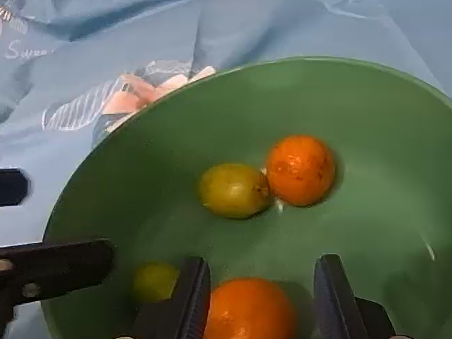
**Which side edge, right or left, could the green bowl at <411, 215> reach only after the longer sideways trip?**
Left.

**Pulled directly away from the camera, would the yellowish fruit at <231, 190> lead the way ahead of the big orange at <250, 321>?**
Yes.

